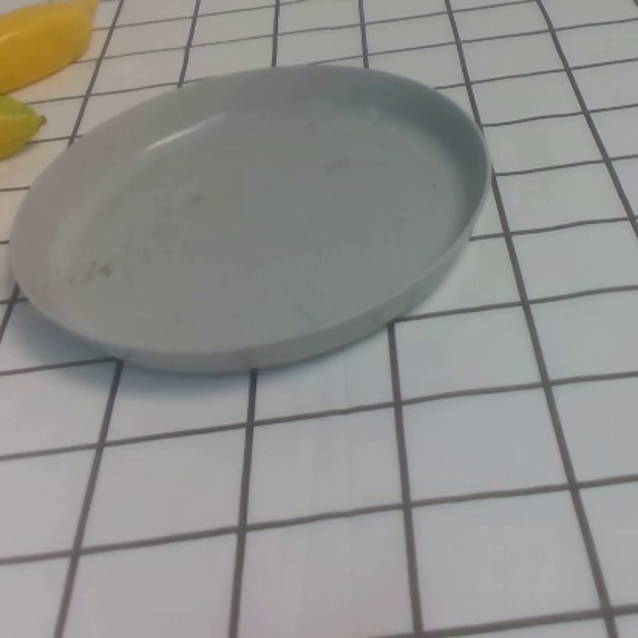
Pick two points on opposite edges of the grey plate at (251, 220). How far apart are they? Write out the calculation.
True size ≈ 18.6 cm
Edges: (13, 262), (488, 178)
Size in pixels = sqrt((488 - 13)^2 + (262 - 178)^2) = 482 px
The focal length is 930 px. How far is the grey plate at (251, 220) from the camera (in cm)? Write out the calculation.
Distance from the camera = focal length * true size / size in pixels = 930 * 18.6 / 482 = 35.9 cm
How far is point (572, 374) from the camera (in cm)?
30.8
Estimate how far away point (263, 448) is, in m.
0.298
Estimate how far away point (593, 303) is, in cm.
33.2
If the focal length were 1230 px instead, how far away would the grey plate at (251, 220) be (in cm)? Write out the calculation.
Distance from the camera = focal length * true size / size in pixels = 1230 * 18.6 / 482 = 47.5 cm
